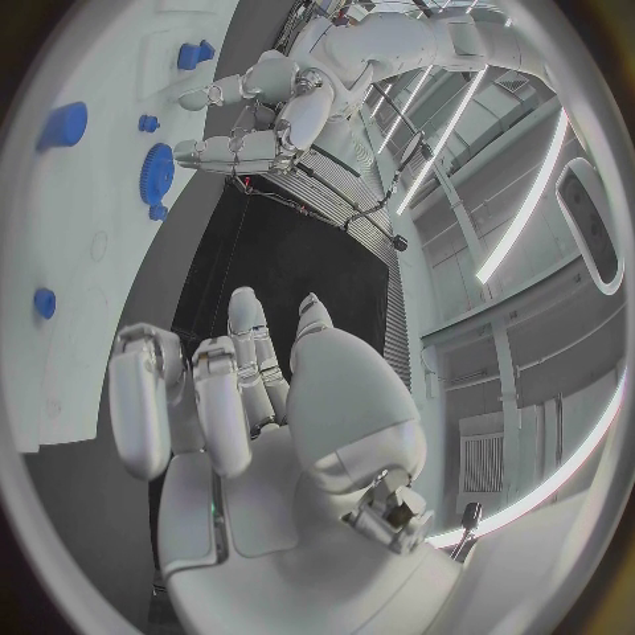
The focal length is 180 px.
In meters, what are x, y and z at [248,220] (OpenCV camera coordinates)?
(-0.298, -0.362, 0.768)

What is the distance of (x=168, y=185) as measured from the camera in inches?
5.87

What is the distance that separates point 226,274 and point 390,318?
3.908 feet

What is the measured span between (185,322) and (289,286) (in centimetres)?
46.7

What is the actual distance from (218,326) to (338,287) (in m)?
0.64

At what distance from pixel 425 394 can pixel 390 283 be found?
0.98 metres

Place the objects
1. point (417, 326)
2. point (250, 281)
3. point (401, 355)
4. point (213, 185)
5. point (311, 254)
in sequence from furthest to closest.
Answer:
point (417, 326) > point (401, 355) > point (311, 254) > point (250, 281) > point (213, 185)

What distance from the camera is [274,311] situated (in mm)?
772

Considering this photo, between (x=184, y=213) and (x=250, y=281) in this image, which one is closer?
(x=184, y=213)

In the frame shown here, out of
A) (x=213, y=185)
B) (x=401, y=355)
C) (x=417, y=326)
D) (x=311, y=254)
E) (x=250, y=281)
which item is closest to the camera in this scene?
(x=213, y=185)

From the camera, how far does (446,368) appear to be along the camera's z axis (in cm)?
168.6

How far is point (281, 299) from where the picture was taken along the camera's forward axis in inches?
31.40

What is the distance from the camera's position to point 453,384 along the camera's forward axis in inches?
61.83

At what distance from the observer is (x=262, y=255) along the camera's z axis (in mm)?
783

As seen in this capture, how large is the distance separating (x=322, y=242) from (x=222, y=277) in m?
0.57

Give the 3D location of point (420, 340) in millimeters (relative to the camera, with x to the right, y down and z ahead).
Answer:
(1150, 210, 1677)

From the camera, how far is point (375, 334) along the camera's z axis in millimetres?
1093

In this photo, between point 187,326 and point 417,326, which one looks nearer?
point 187,326

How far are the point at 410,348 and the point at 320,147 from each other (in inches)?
59.43

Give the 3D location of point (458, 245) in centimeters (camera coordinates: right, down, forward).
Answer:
(210.7, -81.0, 196.5)

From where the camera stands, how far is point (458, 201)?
1.85m

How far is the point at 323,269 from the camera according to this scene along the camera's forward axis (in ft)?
3.15

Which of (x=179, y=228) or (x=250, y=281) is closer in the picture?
(x=179, y=228)
